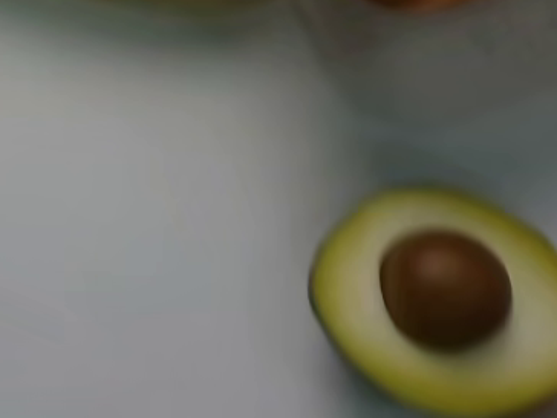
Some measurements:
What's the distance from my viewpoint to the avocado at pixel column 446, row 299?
approximately 0.25 m
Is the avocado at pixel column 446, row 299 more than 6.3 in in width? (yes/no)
no
